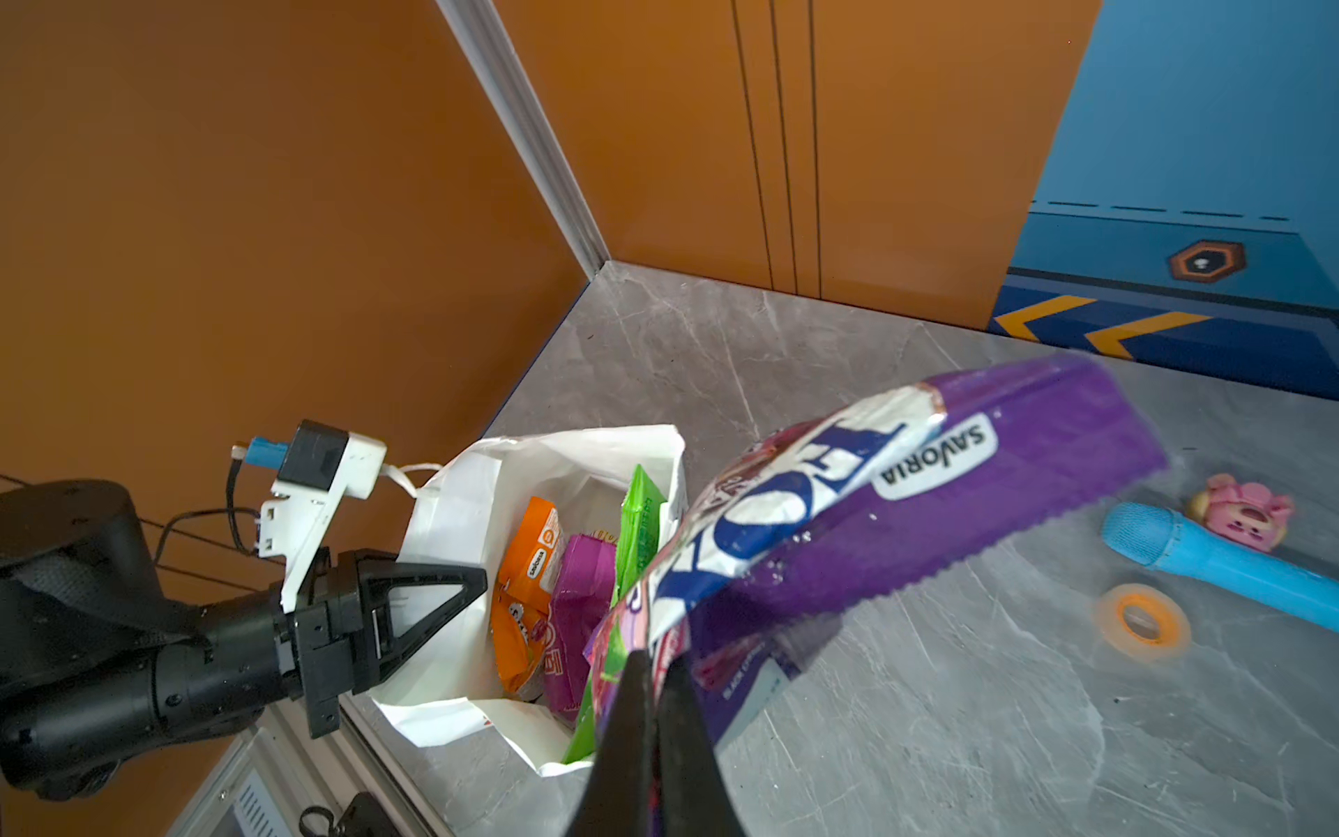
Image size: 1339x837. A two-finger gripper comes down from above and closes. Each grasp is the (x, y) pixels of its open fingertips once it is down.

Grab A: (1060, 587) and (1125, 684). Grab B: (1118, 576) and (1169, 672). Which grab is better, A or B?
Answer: B

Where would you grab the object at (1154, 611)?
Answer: [[1100, 578], [1182, 673]]

